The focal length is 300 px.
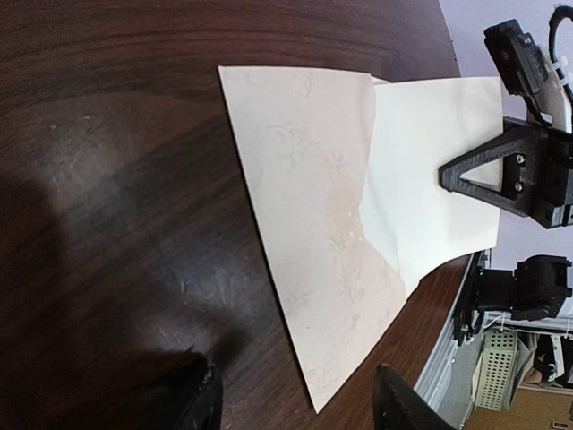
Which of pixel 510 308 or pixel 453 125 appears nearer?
pixel 453 125

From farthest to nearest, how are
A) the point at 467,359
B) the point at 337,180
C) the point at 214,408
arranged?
the point at 467,359
the point at 337,180
the point at 214,408

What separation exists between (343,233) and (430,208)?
0.321 feet

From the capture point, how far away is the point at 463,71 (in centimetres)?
43.1

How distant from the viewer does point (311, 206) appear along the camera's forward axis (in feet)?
0.42

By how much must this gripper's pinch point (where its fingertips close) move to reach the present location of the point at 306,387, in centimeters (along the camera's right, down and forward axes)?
(0.5, 2.6, 3.9)

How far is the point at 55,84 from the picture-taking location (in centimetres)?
5.7

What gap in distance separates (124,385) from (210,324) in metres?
0.04

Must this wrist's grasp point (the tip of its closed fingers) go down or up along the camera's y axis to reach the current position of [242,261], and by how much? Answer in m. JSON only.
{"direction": "up", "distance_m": 0.040}

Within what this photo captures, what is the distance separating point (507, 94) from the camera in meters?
0.40

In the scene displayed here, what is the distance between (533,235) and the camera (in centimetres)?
49.5

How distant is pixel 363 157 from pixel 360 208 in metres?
0.03

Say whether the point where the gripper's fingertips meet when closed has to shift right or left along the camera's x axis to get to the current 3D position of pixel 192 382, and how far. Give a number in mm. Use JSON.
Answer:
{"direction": "left", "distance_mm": 31}

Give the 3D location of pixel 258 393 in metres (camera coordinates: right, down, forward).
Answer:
(-0.015, 0.069, 0.110)

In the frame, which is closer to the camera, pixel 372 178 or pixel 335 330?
pixel 335 330

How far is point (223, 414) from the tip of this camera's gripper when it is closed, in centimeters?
3.4

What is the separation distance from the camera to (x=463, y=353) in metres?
0.41

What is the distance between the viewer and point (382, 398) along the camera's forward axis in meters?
0.08

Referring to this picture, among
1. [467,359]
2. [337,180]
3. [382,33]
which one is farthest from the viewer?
[467,359]

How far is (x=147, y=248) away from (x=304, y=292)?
2.78 inches

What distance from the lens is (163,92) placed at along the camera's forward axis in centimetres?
8.1

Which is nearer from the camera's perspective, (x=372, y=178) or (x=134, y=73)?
(x=134, y=73)

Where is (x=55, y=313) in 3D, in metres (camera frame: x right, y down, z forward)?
(-0.062, 0.023, 0.059)

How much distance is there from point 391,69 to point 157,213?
197mm

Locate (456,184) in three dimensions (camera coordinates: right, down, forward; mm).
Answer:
(115, -28, 192)

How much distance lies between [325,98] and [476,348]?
0.63 metres

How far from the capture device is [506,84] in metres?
0.17
